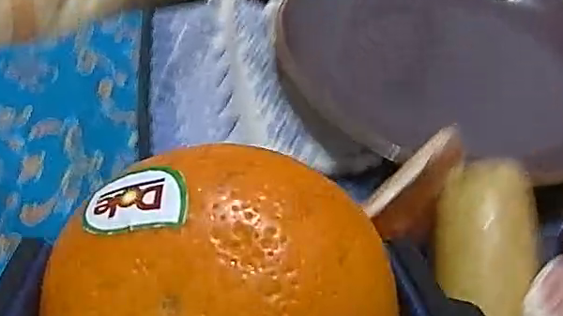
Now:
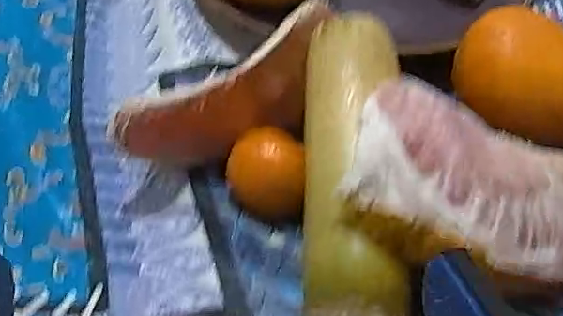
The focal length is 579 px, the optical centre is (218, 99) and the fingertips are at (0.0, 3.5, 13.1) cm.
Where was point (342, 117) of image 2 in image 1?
[487, 284]
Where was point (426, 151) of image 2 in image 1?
out of view
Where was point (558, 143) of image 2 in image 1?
out of view
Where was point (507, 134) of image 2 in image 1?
out of view
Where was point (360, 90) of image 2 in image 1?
[508, 259]
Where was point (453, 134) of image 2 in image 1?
out of view
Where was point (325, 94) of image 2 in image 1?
[465, 252]
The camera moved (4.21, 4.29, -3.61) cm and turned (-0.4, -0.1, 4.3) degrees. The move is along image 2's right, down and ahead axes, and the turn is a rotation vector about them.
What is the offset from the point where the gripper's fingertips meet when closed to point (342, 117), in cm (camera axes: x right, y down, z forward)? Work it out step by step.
Match in image 1: (487, 284)
Lens distortion: too large to triangulate
Depth: about 17.8 cm
Right of the camera = (x - centre x) * depth / focal length = (342 - 218) * 17.8 / 579 = 3.8 cm
Down from the camera = (y - centre y) * depth / focal length = (117 - 99) * 17.8 / 579 = 0.6 cm
Offset = (right, down, depth) - fingertips = (3.8, 0.6, 17.8) - (0.0, 3.5, 13.1) = (3.8, -2.9, 4.7) cm
Would closing now pinch that exact spot? no
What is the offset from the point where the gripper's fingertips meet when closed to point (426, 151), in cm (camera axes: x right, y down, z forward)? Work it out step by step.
Match in image 1: out of view, so can't triangulate
Depth: about 15.5 cm
Right of the camera: about 5.9 cm
Down from the camera: about 1.5 cm
Offset = (right, down, depth) - fingertips = (5.9, 1.5, 15.5) - (0.0, 3.5, 13.1) = (5.9, -2.0, 2.4) cm
Would closing now pinch that exact spot? no
